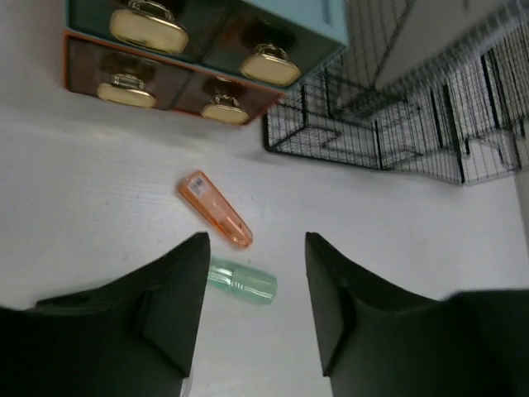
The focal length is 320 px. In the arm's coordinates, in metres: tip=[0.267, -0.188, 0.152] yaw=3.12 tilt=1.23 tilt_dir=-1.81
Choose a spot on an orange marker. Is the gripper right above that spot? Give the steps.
Orange marker: pixel (197, 189)
Spot straight below the gripper: (168, 264)
Gap right in the picture ≈ 0.016 m
Gap up in the picture ≈ 0.063 m
Picture right, in the arm's axes = (cos(yaw), sin(yaw)) = (cos(3.12), sin(3.12)) = (-1.000, 0.022)
Picture up, in the arm's axes = (-sin(yaw), cos(yaw)) = (-0.022, -1.000)
Move = gap right * picture right + gap up * picture up = 0.016 * (-1.000, 0.022) + 0.063 * (-0.022, -1.000) = (-0.017, -0.063) m
Target = tip + move = (0.267, -0.188) + (-0.017, -0.063) = (0.250, -0.251) m
Distance to move = sqrt((-0.017)^2 + (-0.063)^2) = 0.065 m
Lined up (within 0.02 m)? 0.065 >= 0.02, so no
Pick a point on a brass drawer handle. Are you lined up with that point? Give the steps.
Brass drawer handle: pixel (145, 25)
Spot straight below the gripper: (168, 264)
Gap right in the picture ≈ -0.055 m
Gap up in the picture ≈ 0.117 m
Picture right, in the arm's axes = (cos(yaw), sin(yaw)) = (cos(3.12), sin(3.12)) = (-1.000, 0.022)
Picture up, in the arm's axes = (-sin(yaw), cos(yaw)) = (-0.022, -1.000)
Move = gap right * picture right + gap up * picture up = -0.055 * (-1.000, 0.022) + 0.117 * (-0.022, -1.000) = (0.052, -0.118) m
Target = tip + move = (0.267, -0.188) + (0.052, -0.118) = (0.319, -0.306) m
Distance to move = sqrt(0.052^2 + (-0.118)^2) = 0.129 m
Lined up (within 0.02 m)? 0.129 >= 0.02, so no
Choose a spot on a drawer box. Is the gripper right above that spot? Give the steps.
Drawer box: pixel (109, 74)
Spot straight below the gripper: (168, 264)
Gap right in the picture ≈ -0.066 m
Gap up in the picture ≈ 0.130 m
Picture right, in the arm's axes = (cos(yaw), sin(yaw)) = (cos(3.12), sin(3.12)) = (-1.000, 0.022)
Picture up, in the arm's axes = (-sin(yaw), cos(yaw)) = (-0.022, -1.000)
Move = gap right * picture right + gap up * picture up = -0.066 * (-1.000, 0.022) + 0.130 * (-0.022, -1.000) = (0.063, -0.131) m
Target = tip + move = (0.267, -0.188) + (0.063, -0.131) = (0.330, -0.319) m
Distance to move = sqrt(0.063^2 + (-0.131)^2) = 0.145 m
Lined up (within 0.02 m)? 0.145 >= 0.02, so no
